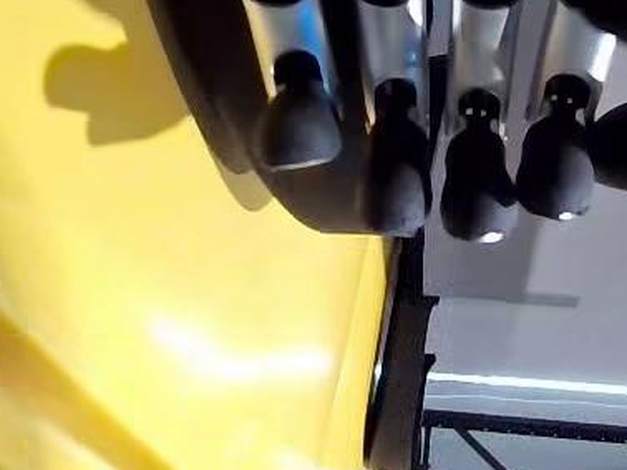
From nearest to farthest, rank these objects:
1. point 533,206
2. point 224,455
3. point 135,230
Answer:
point 533,206 → point 135,230 → point 224,455

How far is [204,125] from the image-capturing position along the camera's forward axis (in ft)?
0.459

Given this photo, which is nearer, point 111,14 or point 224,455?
point 111,14

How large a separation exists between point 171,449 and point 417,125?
9.9 cm

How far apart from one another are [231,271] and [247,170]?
0.031m

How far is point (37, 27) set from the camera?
0.323ft

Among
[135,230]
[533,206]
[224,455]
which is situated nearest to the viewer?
[533,206]

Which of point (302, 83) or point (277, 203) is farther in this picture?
point (277, 203)

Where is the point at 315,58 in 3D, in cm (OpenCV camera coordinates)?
(0.1, -3.3, 9.9)

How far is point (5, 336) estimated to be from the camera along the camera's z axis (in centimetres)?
9.9

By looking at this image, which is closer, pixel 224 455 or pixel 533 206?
pixel 533 206

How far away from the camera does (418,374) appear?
1.665 ft

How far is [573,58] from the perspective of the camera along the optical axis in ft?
0.293

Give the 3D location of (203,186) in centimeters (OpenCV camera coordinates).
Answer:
(-2.8, -1.3, 14.4)

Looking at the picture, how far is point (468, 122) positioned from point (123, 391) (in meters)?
0.095

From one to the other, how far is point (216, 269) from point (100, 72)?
0.063 meters

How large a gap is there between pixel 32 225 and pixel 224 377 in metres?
0.080

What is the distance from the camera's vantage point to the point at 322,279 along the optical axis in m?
0.263

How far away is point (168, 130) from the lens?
0.127 metres

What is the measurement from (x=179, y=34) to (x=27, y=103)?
0.126ft

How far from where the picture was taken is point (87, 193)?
0.368ft

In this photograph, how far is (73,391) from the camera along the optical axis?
0.114 m

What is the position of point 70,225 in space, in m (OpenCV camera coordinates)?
(-0.045, -0.002, 0.110)
